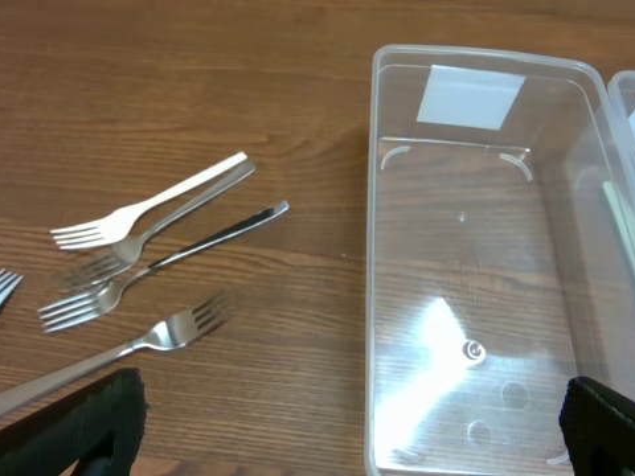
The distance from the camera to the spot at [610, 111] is 30.4 cm.
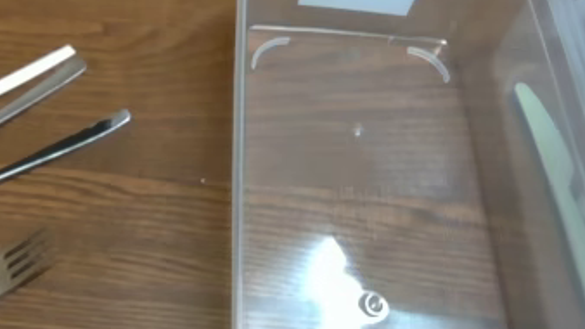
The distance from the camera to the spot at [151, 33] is 40.0 cm.
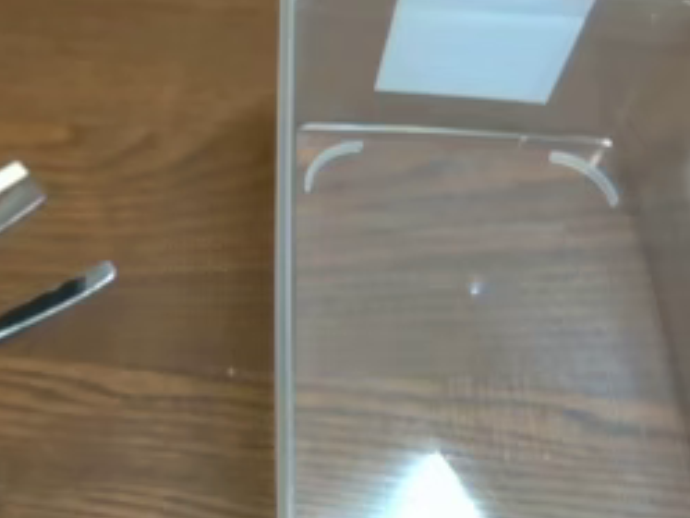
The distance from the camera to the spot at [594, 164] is 44.2 cm.
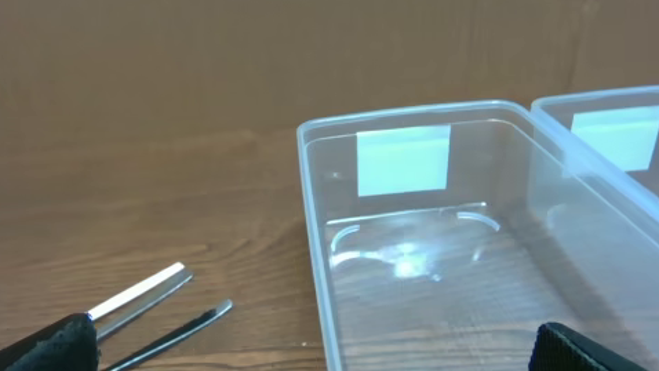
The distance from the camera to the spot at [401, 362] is 28.3 cm.
